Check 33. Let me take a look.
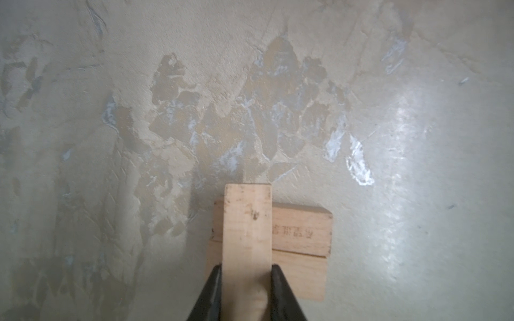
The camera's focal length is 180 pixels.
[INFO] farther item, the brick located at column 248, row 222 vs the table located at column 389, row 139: the table
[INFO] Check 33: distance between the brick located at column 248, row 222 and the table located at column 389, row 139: 110 millimeters
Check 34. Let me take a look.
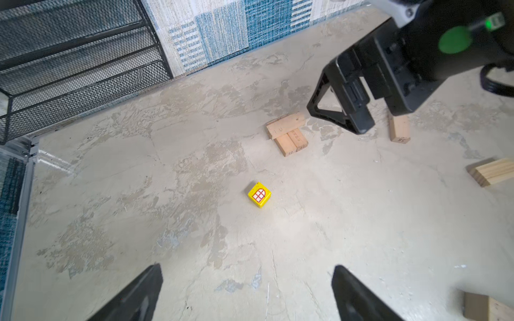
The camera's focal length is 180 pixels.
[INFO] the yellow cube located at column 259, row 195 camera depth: 301 millimeters
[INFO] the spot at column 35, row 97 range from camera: 381 millimeters
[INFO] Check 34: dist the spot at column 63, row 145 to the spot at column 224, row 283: 464 millimeters
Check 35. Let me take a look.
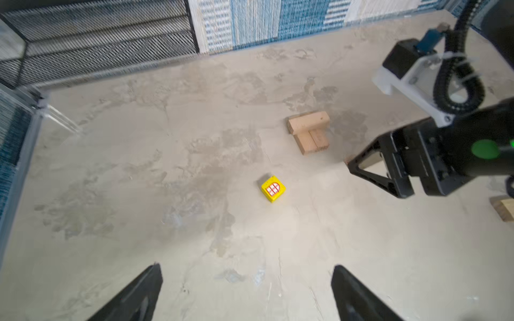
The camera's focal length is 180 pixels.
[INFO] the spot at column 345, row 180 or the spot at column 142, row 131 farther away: the spot at column 142, row 131
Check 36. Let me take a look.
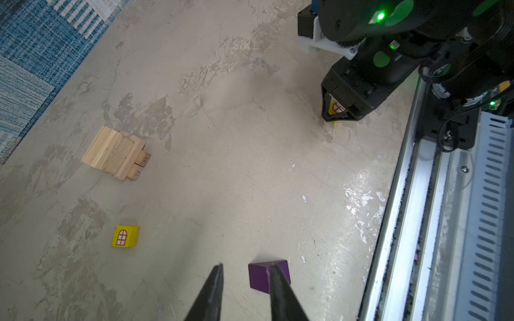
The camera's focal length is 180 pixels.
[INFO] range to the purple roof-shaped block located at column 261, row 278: 242 millimeters
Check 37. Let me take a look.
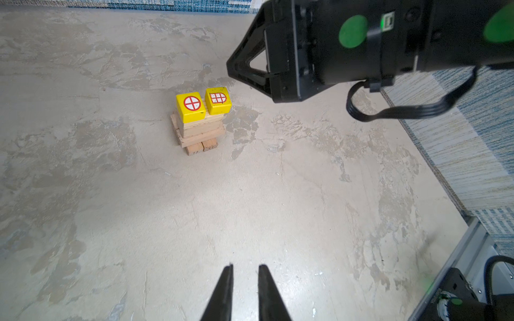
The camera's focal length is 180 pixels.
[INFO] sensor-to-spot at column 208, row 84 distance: 361 millimeters
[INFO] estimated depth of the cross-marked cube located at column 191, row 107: 225 millimeters
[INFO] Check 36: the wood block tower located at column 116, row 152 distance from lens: 297 millimeters
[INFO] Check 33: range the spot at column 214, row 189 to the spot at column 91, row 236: 102 millimeters
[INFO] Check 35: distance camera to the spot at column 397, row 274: 252 millimeters
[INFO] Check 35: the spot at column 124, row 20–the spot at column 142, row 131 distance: 225 millimeters
